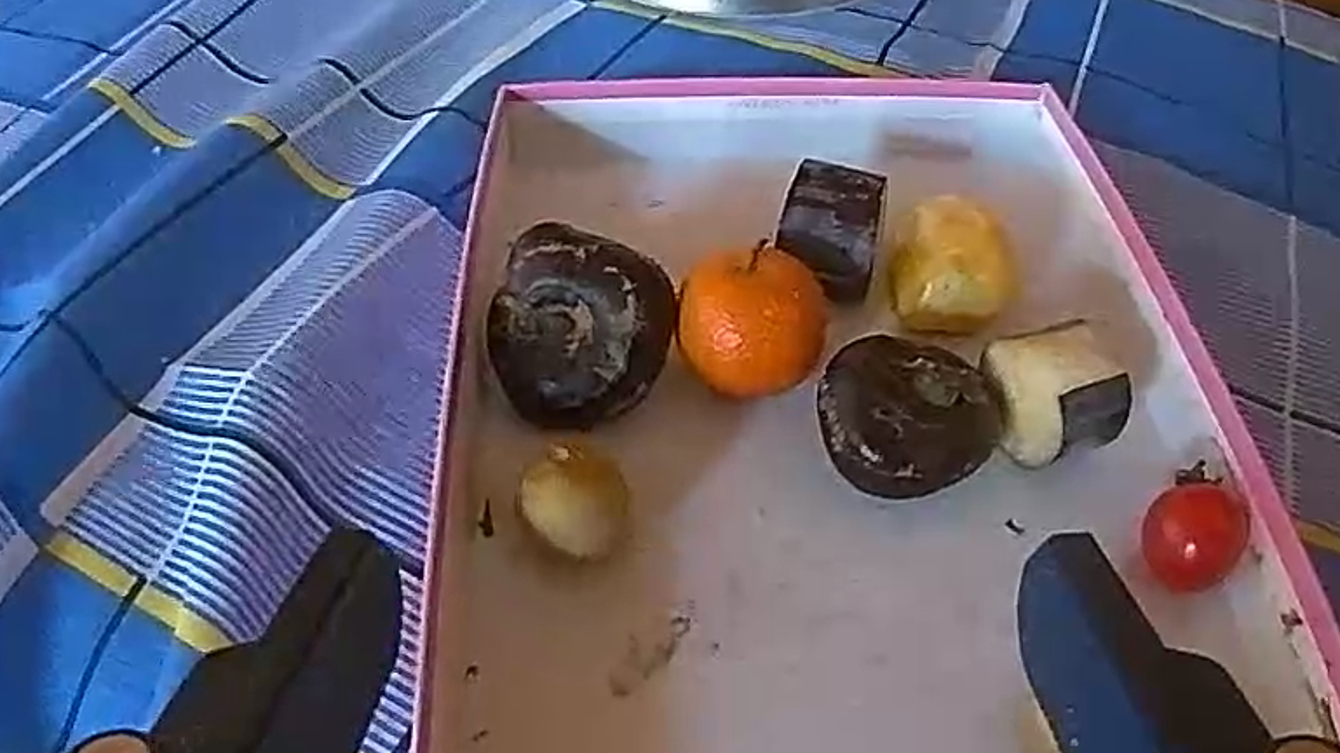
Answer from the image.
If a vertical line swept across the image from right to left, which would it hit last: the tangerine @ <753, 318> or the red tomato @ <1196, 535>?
The tangerine
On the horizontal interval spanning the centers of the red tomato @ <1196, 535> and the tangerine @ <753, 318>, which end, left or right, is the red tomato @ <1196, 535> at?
Right
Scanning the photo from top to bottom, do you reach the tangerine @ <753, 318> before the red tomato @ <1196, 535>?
Yes
